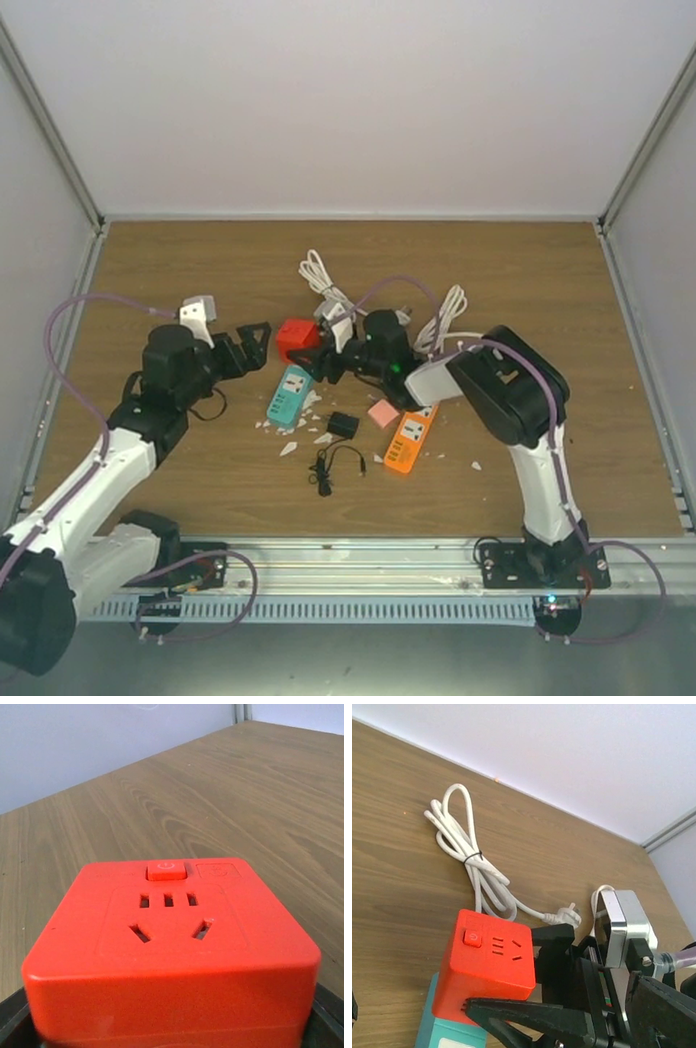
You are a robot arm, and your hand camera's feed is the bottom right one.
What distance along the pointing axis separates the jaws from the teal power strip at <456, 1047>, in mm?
84 millimeters
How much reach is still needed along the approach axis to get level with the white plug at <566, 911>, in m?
0.288 meters
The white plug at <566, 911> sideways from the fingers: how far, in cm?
right: 10.6 centimeters
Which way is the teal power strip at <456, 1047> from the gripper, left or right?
left
